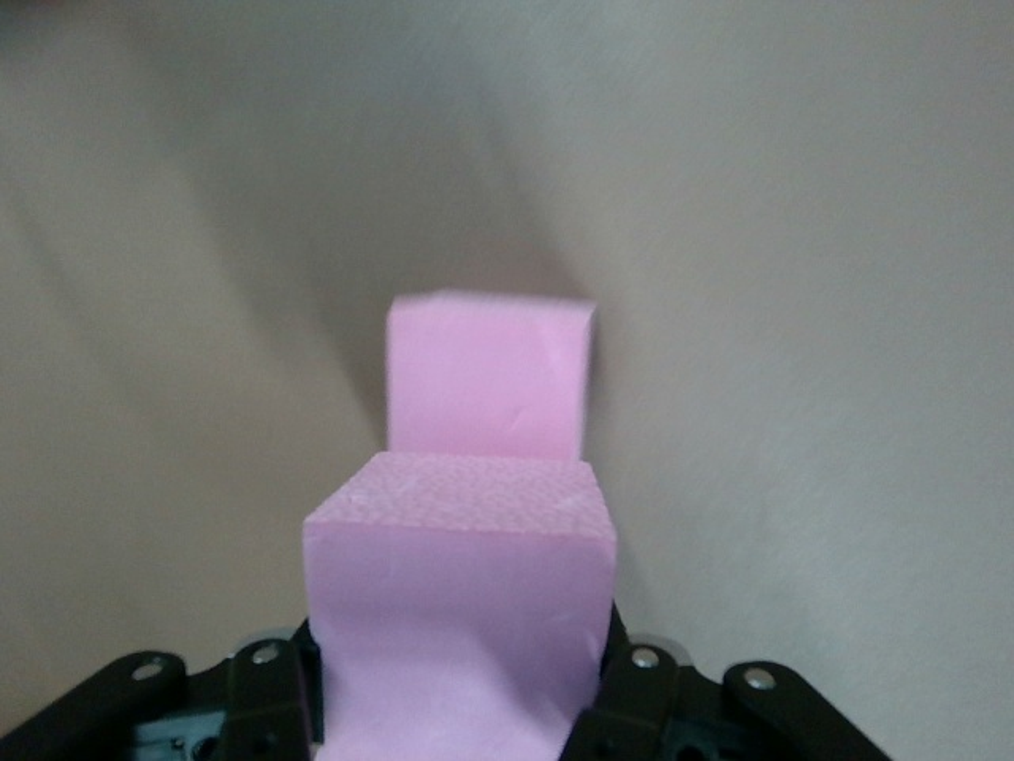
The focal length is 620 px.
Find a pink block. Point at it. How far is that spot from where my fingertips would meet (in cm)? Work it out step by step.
Where the fingertips would meet: pixel (473, 619), depth: about 16.4 cm
Pink block: pixel (460, 571), depth: about 11.0 cm
Ahead = object depth - fingertip depth = 11.0 - 16.4 = -5.4 cm
Right of the fingertips: about 0.1 cm
Down from the fingertips: about -2.9 cm
Total distance = sqrt(ahead^2 + right^2 + down^2) = sqrt((-5.4)^2 + 0.1^2 + (-2.9)^2) = 6.1 cm
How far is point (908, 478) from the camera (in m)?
0.227
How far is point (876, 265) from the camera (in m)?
0.214
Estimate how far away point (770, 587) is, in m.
0.244
